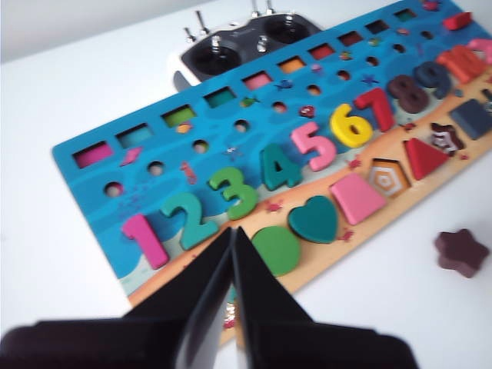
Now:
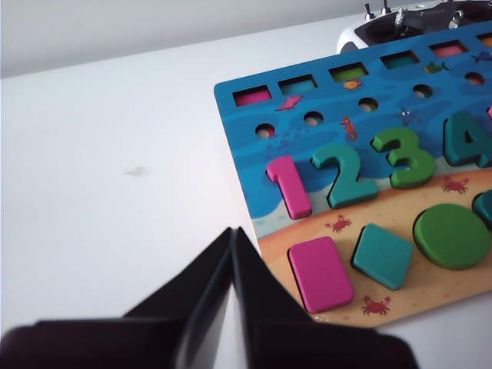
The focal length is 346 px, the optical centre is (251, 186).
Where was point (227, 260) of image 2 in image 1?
on the gripper
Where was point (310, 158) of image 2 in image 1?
[160, 210]
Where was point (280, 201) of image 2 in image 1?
[141, 255]
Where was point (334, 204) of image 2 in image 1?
[186, 248]
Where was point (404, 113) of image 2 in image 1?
[230, 150]
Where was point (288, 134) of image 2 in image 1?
[136, 188]
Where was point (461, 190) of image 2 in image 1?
[279, 210]
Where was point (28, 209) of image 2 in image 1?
out of view
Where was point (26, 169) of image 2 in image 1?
out of view
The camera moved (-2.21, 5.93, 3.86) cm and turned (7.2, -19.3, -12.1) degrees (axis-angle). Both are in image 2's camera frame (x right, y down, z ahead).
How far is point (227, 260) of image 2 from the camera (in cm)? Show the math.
Match in image 1: it moves with the camera, so can't triangulate
Depth by eye ~ 11.8 cm
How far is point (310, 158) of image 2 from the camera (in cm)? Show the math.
Match in image 1: (160, 210)
Lens distortion: small
Without the rotation = (160, 210) rotated by (-7.2, 19.3, 12.1) degrees = (270, 246)
Disparity in y = 246 - 158 = 88 px
Pixels from centre = 246 - 186 = 60 px
Depth = (focal length * move down - pixels from centre * move ahead) / disparity = (346 * 5.93 - 60 * 3.86) / 88 = (2051.78 - 231.6) / 88 = 1820.18 / 88 = 20.7 cm
